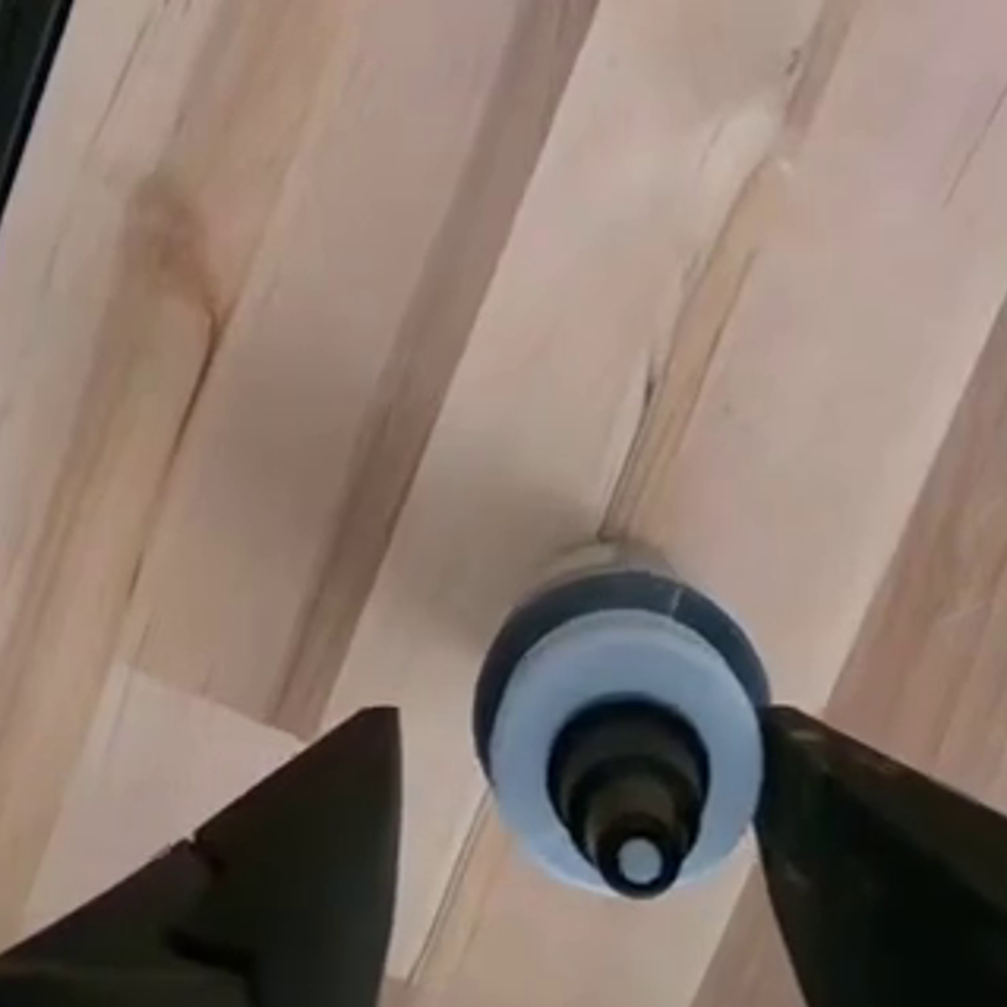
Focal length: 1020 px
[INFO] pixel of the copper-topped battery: not in frame
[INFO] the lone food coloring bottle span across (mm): 36
